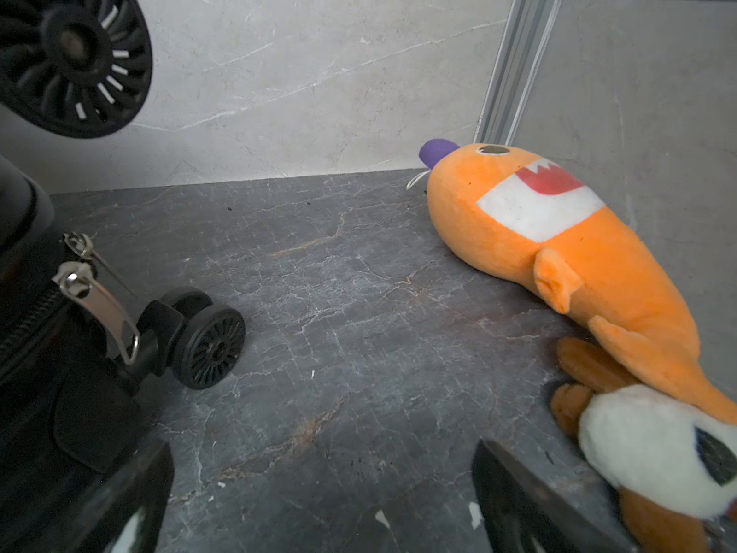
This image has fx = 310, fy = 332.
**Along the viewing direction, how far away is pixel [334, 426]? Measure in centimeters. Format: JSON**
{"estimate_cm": 18.7}

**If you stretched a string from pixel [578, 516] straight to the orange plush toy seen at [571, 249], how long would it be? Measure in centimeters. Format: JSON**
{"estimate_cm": 19.8}

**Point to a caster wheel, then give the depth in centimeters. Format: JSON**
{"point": [210, 351], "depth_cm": 17.6}

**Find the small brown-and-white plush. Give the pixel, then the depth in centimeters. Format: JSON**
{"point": [667, 455], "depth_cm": 16.7}

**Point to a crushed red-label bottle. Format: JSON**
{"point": null}

